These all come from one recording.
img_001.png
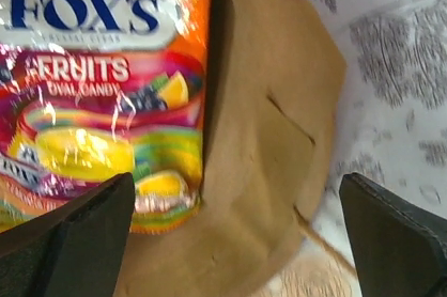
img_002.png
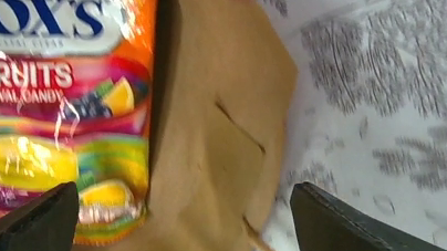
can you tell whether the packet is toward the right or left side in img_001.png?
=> left
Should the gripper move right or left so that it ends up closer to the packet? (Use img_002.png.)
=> left
